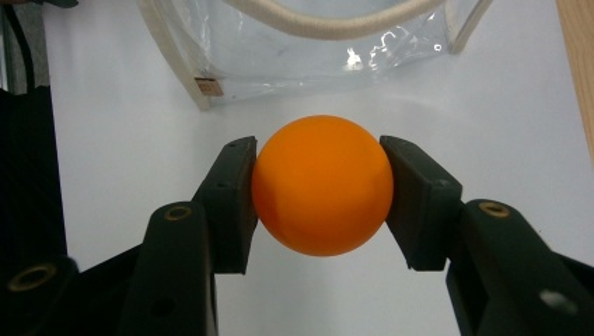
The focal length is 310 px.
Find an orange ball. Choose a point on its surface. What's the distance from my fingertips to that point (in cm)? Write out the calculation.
Where the fingertips would meet: pixel (320, 185), depth ≈ 11.2 cm
Orange ball: pixel (322, 184), depth ≈ 8.2 cm
Ahead = object depth - fingertip depth = 8.2 - 11.2 = -3.0 cm
Right of the fingertips ≈ -0.2 cm
Down from the fingertips ≈ -0.2 cm
Distance = sqrt(ahead^2 + right^2 + down^2) = sqrt((-3.0)^2 + (-0.2)^2 + (-0.2)^2) = 3.0 cm
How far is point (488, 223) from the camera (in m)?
0.066
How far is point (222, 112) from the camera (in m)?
0.297
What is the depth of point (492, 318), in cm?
5.5
